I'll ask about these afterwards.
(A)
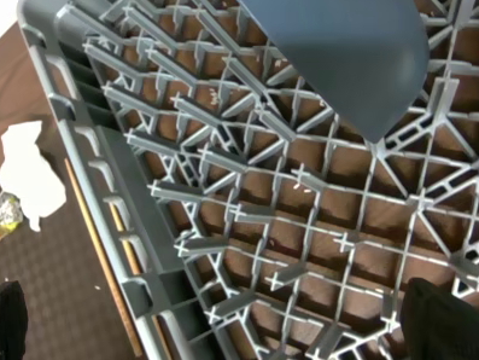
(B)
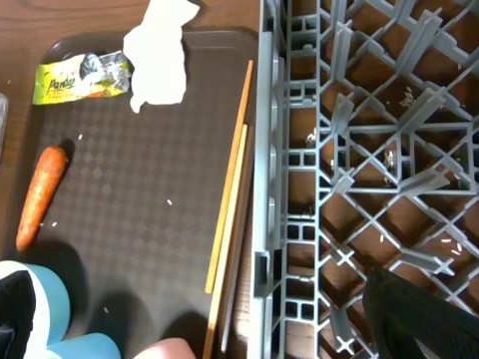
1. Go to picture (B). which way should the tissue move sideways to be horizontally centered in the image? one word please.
right
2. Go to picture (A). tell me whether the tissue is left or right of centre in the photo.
left
